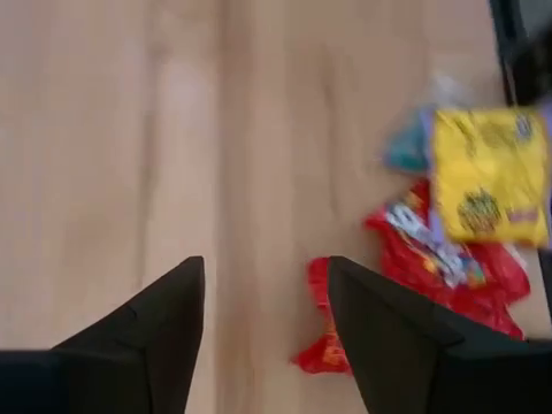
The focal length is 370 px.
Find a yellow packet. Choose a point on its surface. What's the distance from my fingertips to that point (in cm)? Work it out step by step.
Where the fingertips would meet: at (272, 276), depth ≈ 11.0 cm
Yellow packet: at (493, 144), depth ≈ 20.2 cm
Forward = object depth − fingertip depth = 20.2 − 11.0 = 9.2 cm
Right of the fingertips ≈ 13.0 cm
Down from the fingertips ≈ -5.6 cm
Straight-line distance = √(forward² + right² + down²) = √(9.2² + 13.0² + (-5.6)²) = 16.9 cm
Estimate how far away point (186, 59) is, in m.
0.25
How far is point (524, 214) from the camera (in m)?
0.20
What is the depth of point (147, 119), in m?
0.24
